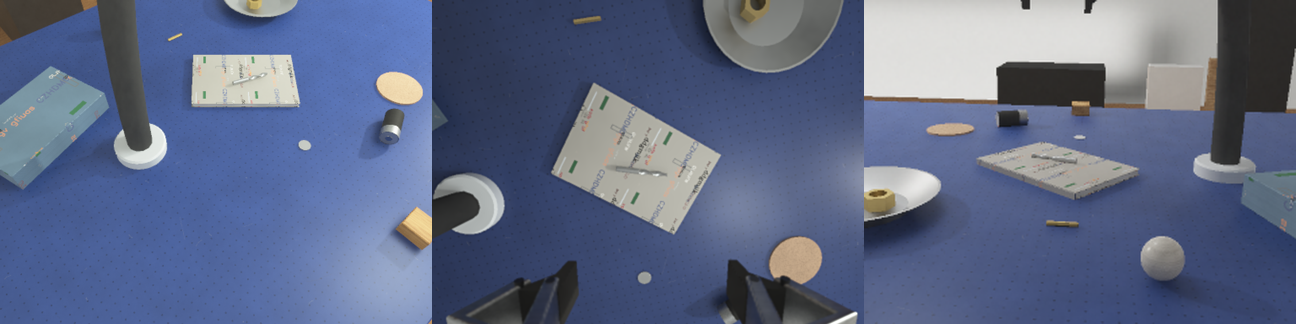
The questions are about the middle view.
* **sideways move to the plate:** 6.6 inches right.
* **the driver bit at pixel (x=587, y=20) L/R of the jaws:** Left.
* **Tool tip up/down in camera frame to the driver bit at pixel (x=587, y=20):** Up.
* **the driver bit at pixel (x=587, y=20) observed depth:** 12.3 inches.
* **fingers to the coaster at pixel (x=796, y=259) forward along the tool axis:** 9.4 inches.
